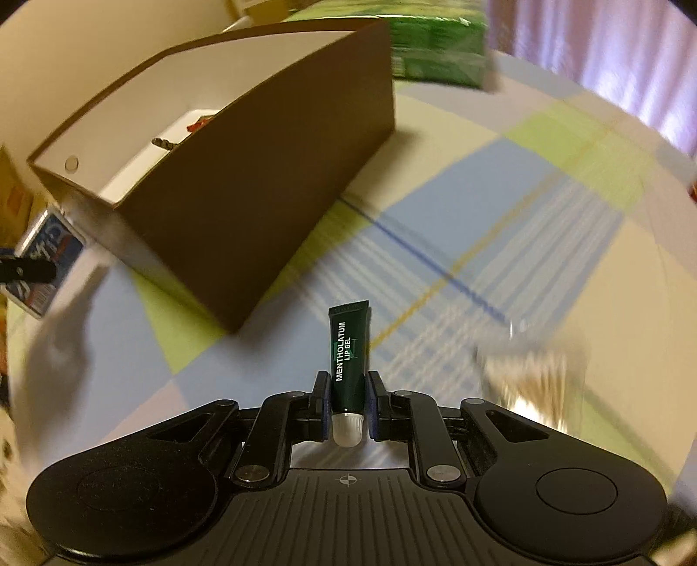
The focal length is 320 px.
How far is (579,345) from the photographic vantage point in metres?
0.160

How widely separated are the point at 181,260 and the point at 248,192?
53 millimetres

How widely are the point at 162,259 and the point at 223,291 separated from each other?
0.167ft

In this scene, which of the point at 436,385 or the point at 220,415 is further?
the point at 436,385

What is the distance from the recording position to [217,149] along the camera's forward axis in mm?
133

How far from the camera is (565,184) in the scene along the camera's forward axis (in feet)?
0.740

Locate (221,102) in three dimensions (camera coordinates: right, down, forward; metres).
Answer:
(-0.173, -0.272, 0.361)

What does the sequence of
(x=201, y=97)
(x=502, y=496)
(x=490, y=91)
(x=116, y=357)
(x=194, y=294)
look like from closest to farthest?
(x=502, y=496)
(x=194, y=294)
(x=116, y=357)
(x=490, y=91)
(x=201, y=97)

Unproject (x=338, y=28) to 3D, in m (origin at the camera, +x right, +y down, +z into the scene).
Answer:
(-0.008, -0.242, 0.213)

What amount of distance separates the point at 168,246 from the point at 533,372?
0.608ft

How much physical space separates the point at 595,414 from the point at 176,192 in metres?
0.245

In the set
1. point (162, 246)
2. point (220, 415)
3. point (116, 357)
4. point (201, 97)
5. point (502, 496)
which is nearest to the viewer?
point (502, 496)

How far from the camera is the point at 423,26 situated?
27.1 centimetres

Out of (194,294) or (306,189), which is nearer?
(194,294)

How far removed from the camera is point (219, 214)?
0.154 meters

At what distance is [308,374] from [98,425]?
162 mm

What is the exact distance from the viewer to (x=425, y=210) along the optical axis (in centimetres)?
22.5

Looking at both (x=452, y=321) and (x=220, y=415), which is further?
(x=452, y=321)

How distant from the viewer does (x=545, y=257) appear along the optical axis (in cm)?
19.3

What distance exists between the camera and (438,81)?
336 millimetres

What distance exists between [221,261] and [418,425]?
13.9cm

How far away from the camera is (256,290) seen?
7.98 inches

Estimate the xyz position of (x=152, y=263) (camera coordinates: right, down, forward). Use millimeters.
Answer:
(-103, -20, 149)
